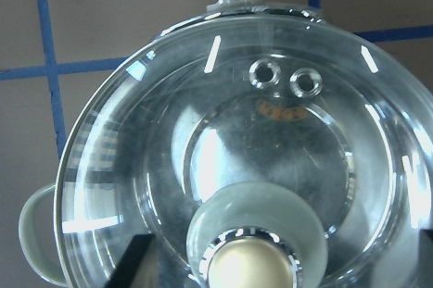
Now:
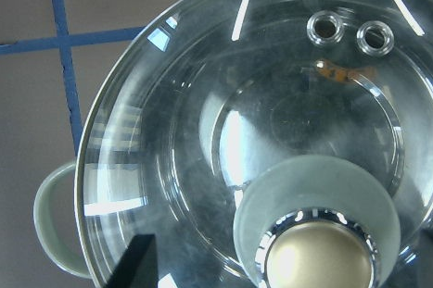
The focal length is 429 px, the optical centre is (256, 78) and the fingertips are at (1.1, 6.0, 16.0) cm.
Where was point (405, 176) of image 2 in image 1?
[356, 198]
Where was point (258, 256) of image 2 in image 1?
[201, 266]
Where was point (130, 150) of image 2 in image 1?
[107, 170]
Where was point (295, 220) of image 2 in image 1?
[235, 236]
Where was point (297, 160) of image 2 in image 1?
[239, 186]
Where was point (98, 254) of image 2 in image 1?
[76, 269]
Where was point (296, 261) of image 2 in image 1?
[233, 271]
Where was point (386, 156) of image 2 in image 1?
[338, 180]
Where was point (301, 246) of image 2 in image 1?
[238, 258]
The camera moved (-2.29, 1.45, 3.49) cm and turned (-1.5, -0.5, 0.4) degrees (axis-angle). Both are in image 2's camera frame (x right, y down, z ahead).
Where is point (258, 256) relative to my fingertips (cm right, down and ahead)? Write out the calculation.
In image 1: (201, 266)
Lens distortion: small
With the camera's turn undone = (201, 266) rotated by (1.5, 0.5, -0.4) degrees = (207, 253)
Disparity in x = 207 − 258 = -51 px
Pixels from centre = 207 − 256 = -49 px
Depth = (focal length × move right − pixels from centre × move ahead) / disparity = (429 × (-2.29) − (-49) × 3.49) / (-51) = (-982.41 − (-171.01)) / (-51) = -811.4 / (-51) = 15.9 cm
Right of the camera = (x − centre x) × depth / focal length = (258 − 256) × 15.9 / 429 = 0.1 cm
Down from the camera = (y − centre y) × depth / focal length = (256 − 78) × 15.9 / 429 = 6.6 cm
From the fingertips = (right, down, depth) − fingertips = (0.1, 6.6, 15.9) − (1.1, 6.0, 16.0) = (-1.0, 0.6, -0.1) cm
Would closing now pinch that exact spot? yes
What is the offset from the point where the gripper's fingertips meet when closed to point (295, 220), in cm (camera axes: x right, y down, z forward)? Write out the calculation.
In image 1: (235, 236)
Lens distortion: small
With the camera's turn undone = (235, 236) rotated by (1.5, 0.5, -0.4) degrees = (240, 223)
Disparity in x = 240 − 295 = -55 px
Pixels from centre = 240 − 256 = -16 px
Depth = (focal length × move right − pixels from centre × move ahead) / disparity = (429 × (-2.29) − (-16) × 3.49) / (-55) = (-982.41 − (-55.84)) / (-55) = -926.57 / (-55) = 16.8 cm
Right of the camera = (x − centre x) × depth / focal length = (295 − 256) × 16.8 / 429 = 1.5 cm
Down from the camera = (y − centre y) × depth / focal length = (220 − 78) × 16.8 / 429 = 5.6 cm
From the fingertips = (right, down, depth) − fingertips = (1.5, 5.6, 16.8) − (1.1, 6.0, 16.0) = (0.4, -0.4, 0.8) cm
Would closing now pinch that exact spot? maybe
